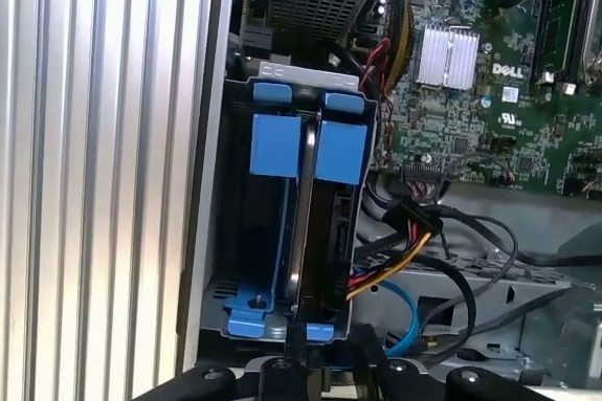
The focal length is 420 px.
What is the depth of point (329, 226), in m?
0.192
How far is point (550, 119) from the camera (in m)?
0.338
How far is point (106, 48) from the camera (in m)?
0.321
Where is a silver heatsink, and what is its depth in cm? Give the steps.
Pixel: (448, 60)
Opposite edges: (444, 86), (452, 28)
Apparent size = √((452 - 444)² + (86 - 28)²) = 59 px
Physical size ≈ 4.4 cm
Depth = focal length · physical size / apparent size = 420 · 4.4 / 59 = 31.3 cm
